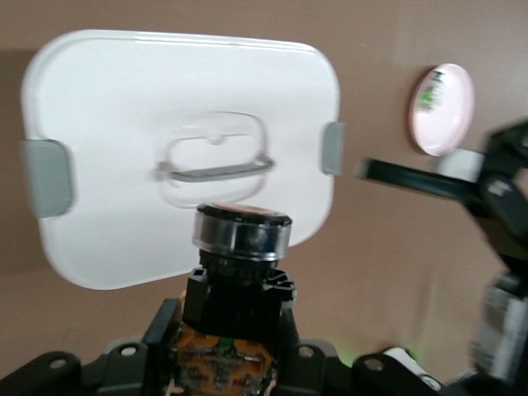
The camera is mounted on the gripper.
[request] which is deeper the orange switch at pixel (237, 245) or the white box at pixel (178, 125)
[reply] the white box
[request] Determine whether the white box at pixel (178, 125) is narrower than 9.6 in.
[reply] no
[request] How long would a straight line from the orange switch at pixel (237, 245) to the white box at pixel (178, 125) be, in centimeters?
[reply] 25.9 cm
